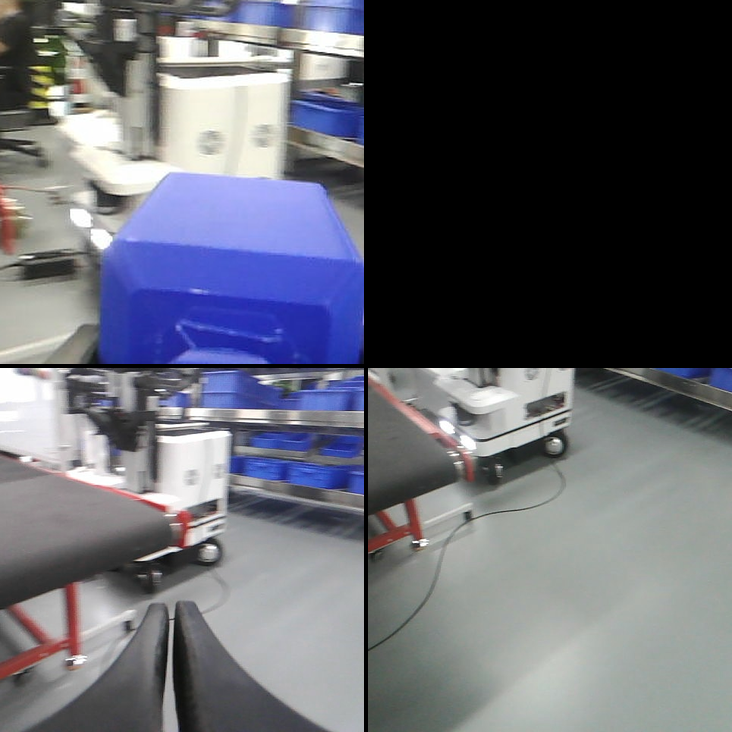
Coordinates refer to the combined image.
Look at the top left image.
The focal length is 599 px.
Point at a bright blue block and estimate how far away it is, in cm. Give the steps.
Position in the image: (235, 287)
Edge pixels: (99, 328), (362, 348)
Span in pixels = √((362 − 99)² + (348 − 328)²) = 264 px
Actual span ≈ 4.7 cm
Depth = focal length × actual span / span in pixels = 599 × 4.7 / 264 = 10.7 cm
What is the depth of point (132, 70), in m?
2.008
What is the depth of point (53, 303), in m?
2.301
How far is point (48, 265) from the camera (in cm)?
249.4
